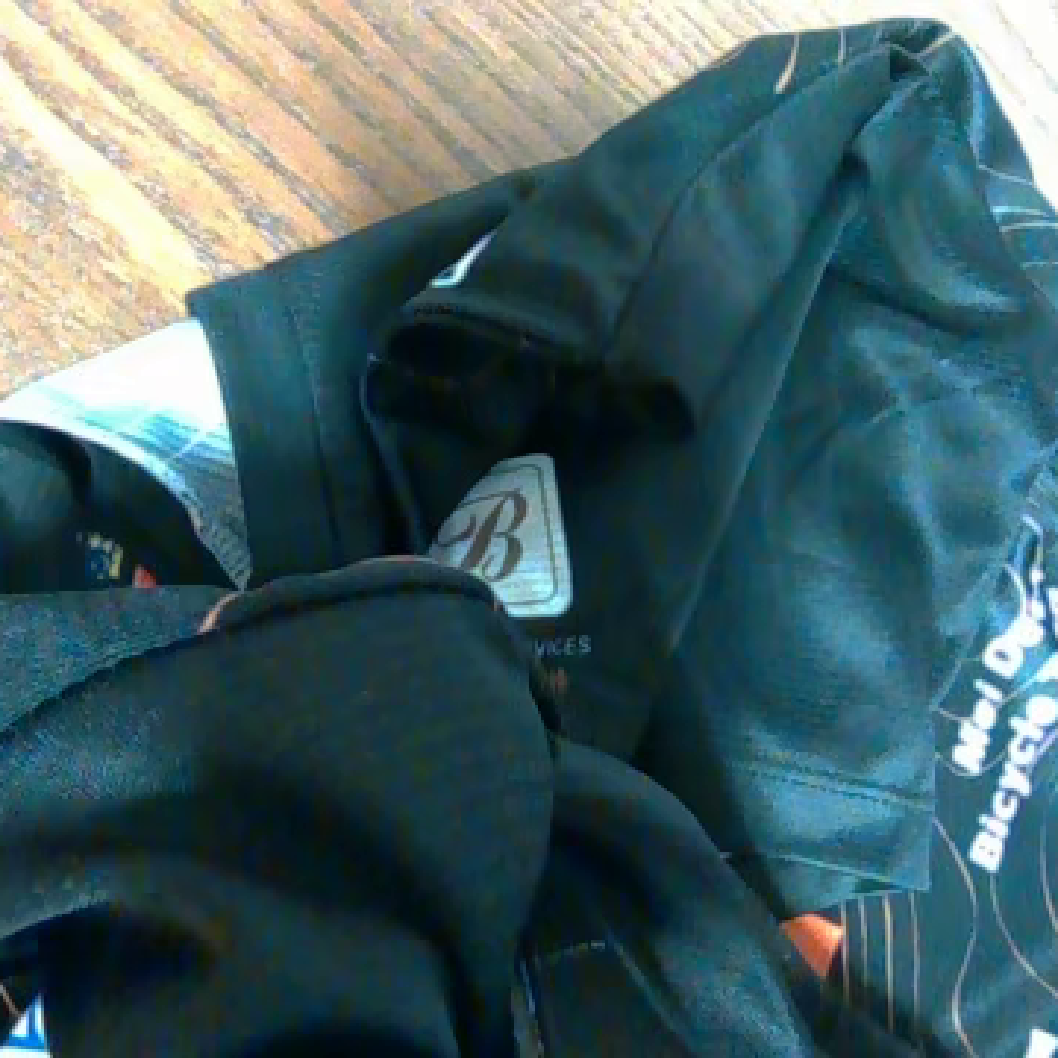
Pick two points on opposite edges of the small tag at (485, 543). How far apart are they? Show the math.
Real size ≈ 2.5 cm
Endpoints: (429, 552), (563, 532)
Size in pixels = √((563 − 429)² + (552 − 532)²) = 135 px
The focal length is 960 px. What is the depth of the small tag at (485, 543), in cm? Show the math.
Depth = focal length × real size / size in pixels = 960 × 2.5 / 135 = 17.8 cm
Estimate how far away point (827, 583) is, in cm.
20.7
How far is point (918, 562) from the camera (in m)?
0.211
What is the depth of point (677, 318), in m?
0.176
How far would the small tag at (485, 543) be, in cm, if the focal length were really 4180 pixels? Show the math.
Depth = focal length × real size / size in pixels = 4180 × 2.5 / 135 = 77.4 cm
